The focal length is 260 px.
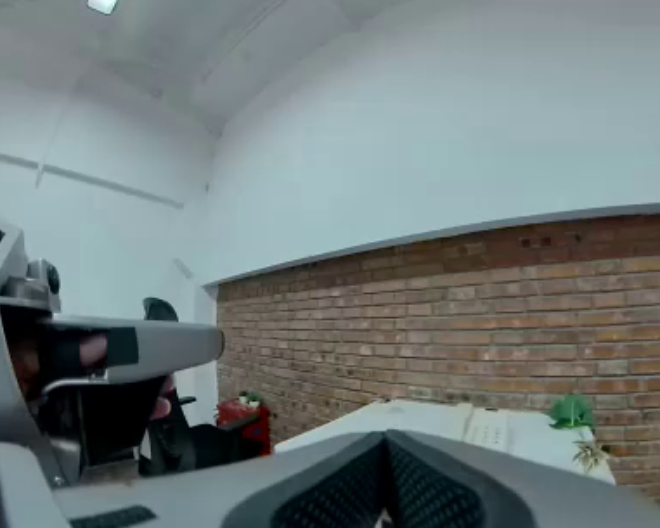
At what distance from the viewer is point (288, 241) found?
1435 mm

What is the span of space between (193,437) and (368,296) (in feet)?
3.214

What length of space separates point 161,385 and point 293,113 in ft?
6.342

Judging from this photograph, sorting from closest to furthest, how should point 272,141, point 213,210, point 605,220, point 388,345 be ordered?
point 605,220 < point 388,345 < point 272,141 < point 213,210

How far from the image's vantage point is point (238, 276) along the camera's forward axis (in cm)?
178.9

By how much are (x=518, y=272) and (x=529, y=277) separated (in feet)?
0.137

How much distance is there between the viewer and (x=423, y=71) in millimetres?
1083

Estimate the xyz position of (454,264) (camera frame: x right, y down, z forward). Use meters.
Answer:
(0.482, -0.010, 0.948)

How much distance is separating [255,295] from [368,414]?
1.230 meters

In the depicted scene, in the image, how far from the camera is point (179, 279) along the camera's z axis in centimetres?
216.0

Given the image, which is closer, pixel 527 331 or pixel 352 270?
pixel 527 331

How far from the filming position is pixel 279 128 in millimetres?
1794

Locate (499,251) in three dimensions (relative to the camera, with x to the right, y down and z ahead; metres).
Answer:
(0.615, -0.062, 0.837)

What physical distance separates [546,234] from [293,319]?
1.316 m

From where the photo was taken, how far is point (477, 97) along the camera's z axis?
34.54 inches

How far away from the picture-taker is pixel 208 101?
2.349 metres

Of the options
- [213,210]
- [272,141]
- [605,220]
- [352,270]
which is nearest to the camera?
[605,220]

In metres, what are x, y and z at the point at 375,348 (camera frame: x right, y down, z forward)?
(0.194, 0.376, 1.108)

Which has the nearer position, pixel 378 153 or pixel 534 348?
pixel 534 348

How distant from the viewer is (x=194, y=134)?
97.22 inches

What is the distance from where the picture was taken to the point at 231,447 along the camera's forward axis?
98.3 centimetres

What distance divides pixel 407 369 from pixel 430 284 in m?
0.367
